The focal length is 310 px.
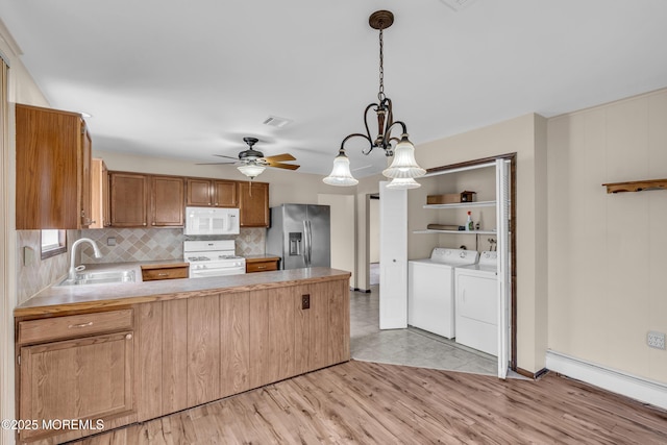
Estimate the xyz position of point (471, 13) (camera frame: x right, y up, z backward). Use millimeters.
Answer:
(711, 1078, -1604)

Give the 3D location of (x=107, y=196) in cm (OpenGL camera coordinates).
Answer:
(-307, 35, -424)

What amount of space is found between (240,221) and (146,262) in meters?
1.49

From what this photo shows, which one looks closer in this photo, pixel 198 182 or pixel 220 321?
pixel 220 321

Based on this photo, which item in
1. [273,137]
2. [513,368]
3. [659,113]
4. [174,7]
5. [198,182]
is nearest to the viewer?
[174,7]

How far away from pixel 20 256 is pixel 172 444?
159 centimetres

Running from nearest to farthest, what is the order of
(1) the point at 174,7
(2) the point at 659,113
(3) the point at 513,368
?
1. (1) the point at 174,7
2. (2) the point at 659,113
3. (3) the point at 513,368

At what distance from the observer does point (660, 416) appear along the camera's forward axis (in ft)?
7.66

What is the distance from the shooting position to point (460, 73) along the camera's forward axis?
222cm

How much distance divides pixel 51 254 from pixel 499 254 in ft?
13.6

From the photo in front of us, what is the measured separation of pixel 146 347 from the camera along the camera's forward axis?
7.43 feet

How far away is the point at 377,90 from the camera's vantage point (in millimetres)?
2496

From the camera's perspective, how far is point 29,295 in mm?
2223

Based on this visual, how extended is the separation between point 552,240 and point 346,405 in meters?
2.49

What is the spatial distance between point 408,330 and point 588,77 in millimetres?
3269

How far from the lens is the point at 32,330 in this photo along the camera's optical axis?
1.93 m

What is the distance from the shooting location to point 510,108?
2840 millimetres

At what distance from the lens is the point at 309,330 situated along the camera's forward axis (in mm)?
2982

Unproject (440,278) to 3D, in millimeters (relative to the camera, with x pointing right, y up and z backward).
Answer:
(1344, -708, -3924)

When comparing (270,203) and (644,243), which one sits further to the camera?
(270,203)

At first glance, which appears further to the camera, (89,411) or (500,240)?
(500,240)

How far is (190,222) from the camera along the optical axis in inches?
187

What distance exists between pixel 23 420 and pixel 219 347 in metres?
1.18
